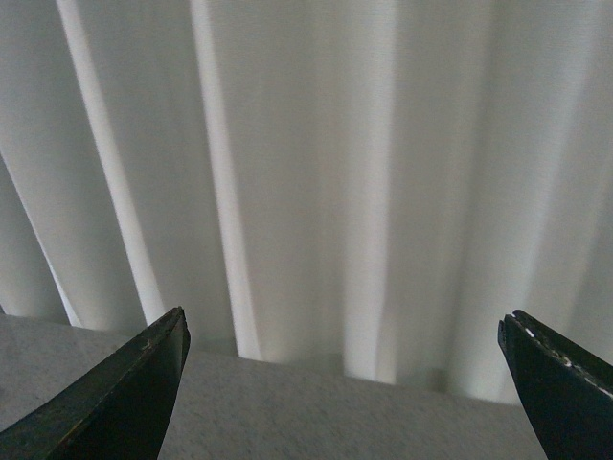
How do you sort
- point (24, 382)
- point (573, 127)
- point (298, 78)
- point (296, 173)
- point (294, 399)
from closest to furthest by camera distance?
point (573, 127) → point (298, 78) → point (296, 173) → point (294, 399) → point (24, 382)

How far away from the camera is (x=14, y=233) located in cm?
57.1

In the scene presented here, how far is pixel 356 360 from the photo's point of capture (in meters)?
0.499

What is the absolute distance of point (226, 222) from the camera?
17.38 inches

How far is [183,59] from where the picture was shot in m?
0.415

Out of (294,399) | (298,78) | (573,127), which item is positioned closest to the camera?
(573,127)

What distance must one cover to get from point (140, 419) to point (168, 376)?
1.2 centimetres

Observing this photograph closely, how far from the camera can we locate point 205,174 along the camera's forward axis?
48.4 centimetres

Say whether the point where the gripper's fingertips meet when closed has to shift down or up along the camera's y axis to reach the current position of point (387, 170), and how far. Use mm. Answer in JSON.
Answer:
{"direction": "up", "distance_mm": 85}

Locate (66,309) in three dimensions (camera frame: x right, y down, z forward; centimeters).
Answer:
(-39.1, 12.1, 61.5)

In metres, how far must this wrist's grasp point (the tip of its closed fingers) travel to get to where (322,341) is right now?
0.474

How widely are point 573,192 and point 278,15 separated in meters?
0.324

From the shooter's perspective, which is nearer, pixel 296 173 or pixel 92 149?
pixel 296 173

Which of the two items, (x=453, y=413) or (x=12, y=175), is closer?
(x=453, y=413)

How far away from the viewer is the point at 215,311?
58.9 centimetres

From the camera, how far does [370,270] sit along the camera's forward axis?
42.2 centimetres

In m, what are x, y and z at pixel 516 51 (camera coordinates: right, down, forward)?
(0.178, -0.155, 0.320)

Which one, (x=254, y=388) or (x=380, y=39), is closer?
(x=380, y=39)

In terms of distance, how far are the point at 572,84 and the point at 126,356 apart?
365mm

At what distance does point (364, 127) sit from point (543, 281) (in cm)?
24.6

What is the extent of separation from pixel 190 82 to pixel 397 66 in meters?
0.231

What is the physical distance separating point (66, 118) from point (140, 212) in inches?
5.41

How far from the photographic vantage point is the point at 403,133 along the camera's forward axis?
36.4 cm

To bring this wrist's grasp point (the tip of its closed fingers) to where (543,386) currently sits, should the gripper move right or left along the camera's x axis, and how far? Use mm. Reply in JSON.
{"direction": "right", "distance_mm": 44}

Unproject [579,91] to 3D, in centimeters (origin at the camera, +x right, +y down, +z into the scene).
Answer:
(22.2, -11.6, 30.7)

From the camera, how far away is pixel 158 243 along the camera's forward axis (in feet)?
1.670

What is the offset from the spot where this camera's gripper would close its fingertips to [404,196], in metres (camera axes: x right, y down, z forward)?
(0.093, -0.061, 0.294)
